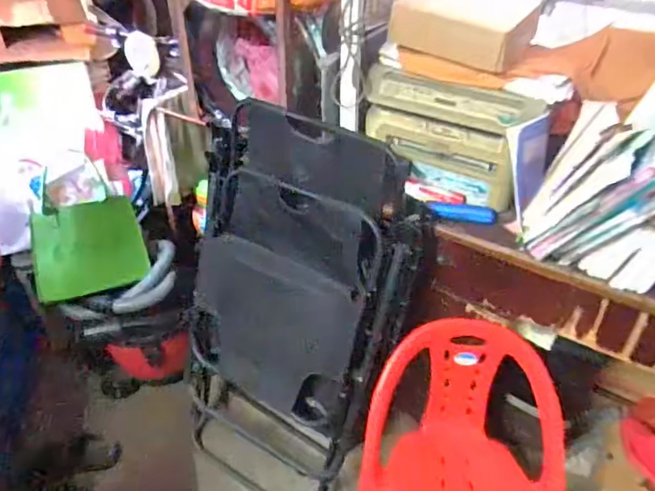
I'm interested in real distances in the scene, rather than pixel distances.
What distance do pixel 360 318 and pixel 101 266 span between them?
2.822 ft

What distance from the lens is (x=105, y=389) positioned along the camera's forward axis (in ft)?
5.461

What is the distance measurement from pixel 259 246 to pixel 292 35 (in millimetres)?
551

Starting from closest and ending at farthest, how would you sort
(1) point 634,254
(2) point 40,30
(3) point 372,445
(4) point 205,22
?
(1) point 634,254 → (3) point 372,445 → (4) point 205,22 → (2) point 40,30

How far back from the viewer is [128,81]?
1950 mm

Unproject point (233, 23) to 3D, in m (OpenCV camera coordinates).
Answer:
(-0.271, -0.646, 1.519)

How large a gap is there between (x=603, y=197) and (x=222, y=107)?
43.53 inches

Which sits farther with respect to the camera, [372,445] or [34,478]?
[34,478]

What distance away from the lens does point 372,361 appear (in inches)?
50.64

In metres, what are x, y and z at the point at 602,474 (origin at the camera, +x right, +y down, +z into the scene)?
(0.816, 0.679, 1.547)

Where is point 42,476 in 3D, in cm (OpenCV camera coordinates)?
(-80.1, 65.2, 152.7)

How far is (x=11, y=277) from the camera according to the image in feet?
5.773

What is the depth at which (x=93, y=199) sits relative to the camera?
1.578 meters

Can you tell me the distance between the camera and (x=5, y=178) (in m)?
1.680

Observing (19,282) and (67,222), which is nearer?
(67,222)

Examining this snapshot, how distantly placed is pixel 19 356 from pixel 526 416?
150.3cm

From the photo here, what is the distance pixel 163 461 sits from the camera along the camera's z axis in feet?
5.423

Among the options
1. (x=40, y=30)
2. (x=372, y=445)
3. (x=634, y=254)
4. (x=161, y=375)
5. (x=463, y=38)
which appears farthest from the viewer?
(x=40, y=30)

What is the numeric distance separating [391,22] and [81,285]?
115.6 cm

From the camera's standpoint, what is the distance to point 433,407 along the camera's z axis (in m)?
1.393

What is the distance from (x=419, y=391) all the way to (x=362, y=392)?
0.178 meters

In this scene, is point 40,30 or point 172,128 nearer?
point 172,128

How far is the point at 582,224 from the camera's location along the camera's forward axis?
1013 mm
